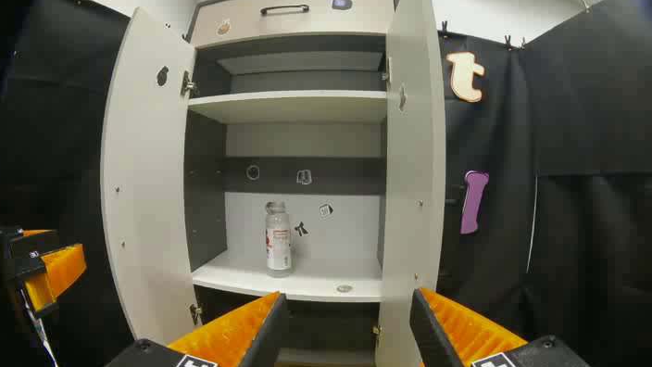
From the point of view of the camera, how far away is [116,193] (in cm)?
9.8

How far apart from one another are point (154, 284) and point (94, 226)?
0.558ft

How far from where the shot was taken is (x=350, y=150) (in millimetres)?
189

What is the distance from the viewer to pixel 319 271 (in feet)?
0.56

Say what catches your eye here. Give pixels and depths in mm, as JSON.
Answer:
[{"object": "bottle", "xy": [278, 238], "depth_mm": 162}]

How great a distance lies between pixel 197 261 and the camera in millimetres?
161

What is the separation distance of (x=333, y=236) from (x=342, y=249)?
12 mm

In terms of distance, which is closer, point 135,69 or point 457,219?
point 135,69

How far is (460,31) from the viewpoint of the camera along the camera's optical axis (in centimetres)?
27.5

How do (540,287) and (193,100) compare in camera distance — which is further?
(540,287)

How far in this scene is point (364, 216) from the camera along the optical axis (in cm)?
19.0

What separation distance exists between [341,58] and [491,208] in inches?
9.33

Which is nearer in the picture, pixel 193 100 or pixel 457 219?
pixel 193 100

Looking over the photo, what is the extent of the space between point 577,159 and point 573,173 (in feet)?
0.06

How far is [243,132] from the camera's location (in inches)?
7.68

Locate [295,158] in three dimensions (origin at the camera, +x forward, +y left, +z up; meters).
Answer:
(0.192, 0.020, 0.019)

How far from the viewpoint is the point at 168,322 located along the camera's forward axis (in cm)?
11.8

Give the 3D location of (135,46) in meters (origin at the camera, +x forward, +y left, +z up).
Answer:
(0.096, 0.087, 0.070)
